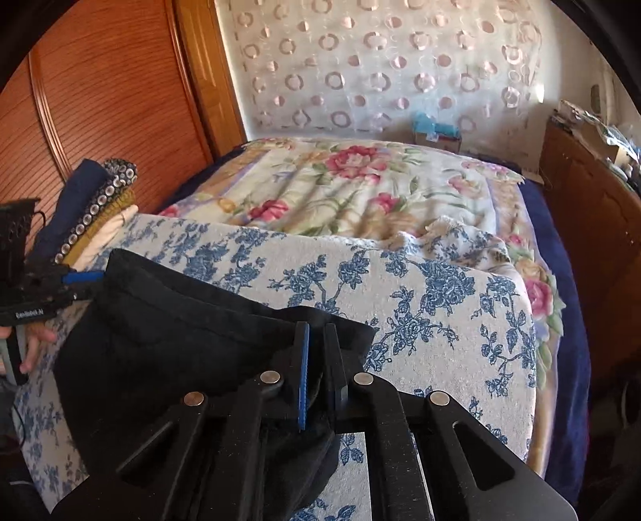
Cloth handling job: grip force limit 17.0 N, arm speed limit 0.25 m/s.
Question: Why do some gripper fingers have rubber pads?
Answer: Rubber pads add friction, so objects are less likely to slip.

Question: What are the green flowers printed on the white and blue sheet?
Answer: The flowers printed on that sheet are blue, not green.

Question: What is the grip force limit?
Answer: 17.0 N

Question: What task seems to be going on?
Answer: A black cloth on a bed is being handled with grippers, perhaps to fold it.

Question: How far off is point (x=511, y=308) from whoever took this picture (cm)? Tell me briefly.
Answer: Estimated at 14.5 centimeters.

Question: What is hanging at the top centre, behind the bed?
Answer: It is a pale, sheer curtain with a pattern of circles.

